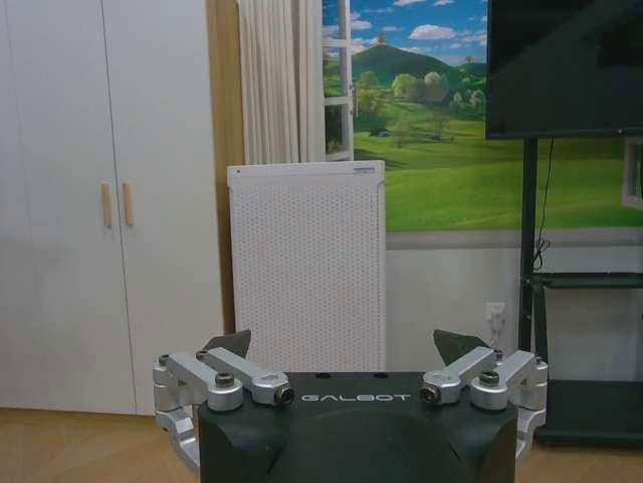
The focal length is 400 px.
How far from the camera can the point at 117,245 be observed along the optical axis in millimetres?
1536

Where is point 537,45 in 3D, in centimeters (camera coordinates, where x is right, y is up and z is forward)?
(79.2, 74.2, 144.9)

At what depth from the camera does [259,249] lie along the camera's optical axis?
4.683 ft

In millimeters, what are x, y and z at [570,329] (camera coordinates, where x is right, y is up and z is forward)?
(1139, -378, 1809)

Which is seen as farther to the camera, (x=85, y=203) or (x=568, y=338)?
(x=568, y=338)

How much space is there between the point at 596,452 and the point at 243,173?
5.316 feet

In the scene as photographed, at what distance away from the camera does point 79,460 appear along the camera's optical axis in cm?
145.2

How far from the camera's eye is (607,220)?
68.10 inches

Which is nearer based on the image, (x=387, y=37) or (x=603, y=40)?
(x=603, y=40)

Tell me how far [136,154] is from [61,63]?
442 mm

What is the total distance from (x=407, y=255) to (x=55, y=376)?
1618mm

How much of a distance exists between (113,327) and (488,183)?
67.56 inches

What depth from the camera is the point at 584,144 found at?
170.7 cm

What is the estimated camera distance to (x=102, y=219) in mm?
1529

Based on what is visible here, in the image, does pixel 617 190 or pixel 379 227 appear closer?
pixel 379 227

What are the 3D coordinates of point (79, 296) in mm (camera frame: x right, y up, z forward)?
(-975, -197, 1585)

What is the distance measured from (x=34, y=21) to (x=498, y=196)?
1.996 meters

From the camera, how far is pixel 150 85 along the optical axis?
1.447 m

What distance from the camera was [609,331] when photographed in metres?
1.785

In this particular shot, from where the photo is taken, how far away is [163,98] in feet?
4.745

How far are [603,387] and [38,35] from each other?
2703 millimetres
